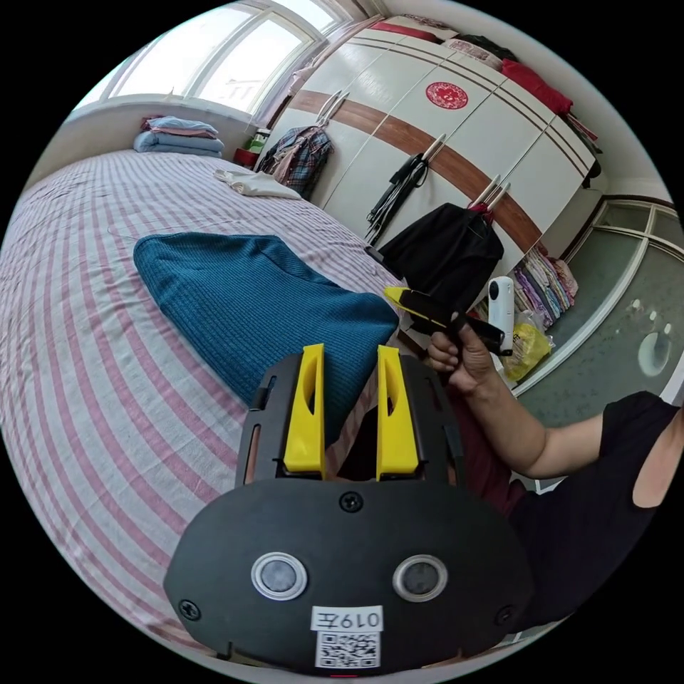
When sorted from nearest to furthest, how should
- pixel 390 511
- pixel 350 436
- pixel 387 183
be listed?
pixel 390 511 < pixel 350 436 < pixel 387 183

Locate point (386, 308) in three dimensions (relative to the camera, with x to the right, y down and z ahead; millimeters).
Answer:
(77, -71, 367)

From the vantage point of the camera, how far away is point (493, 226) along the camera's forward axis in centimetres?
113.3

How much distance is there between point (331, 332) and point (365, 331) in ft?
0.209

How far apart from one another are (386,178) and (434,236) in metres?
0.659

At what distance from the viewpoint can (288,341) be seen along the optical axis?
0.218 metres

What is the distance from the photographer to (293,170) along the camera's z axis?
1.287m

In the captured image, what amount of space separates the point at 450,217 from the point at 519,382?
140.4 centimetres

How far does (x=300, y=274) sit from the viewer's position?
352mm

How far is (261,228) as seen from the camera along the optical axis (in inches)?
18.56

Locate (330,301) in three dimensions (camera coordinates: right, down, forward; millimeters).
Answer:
(-25, -76, 330)

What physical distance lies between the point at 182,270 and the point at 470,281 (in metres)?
1.614

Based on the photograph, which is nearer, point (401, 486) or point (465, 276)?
point (401, 486)

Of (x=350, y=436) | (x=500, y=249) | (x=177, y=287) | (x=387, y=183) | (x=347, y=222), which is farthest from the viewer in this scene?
(x=347, y=222)

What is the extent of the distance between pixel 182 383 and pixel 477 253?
1633 millimetres

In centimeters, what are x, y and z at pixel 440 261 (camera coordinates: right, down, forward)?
(70.6, -62.2, 130.7)

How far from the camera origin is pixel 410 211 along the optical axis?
4.443 ft

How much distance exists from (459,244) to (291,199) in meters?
1.156

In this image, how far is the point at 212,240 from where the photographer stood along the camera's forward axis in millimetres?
275

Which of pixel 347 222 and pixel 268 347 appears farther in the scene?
pixel 347 222

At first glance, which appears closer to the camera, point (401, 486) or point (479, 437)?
point (401, 486)

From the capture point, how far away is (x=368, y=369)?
24.5cm

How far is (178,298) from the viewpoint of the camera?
17.3 centimetres
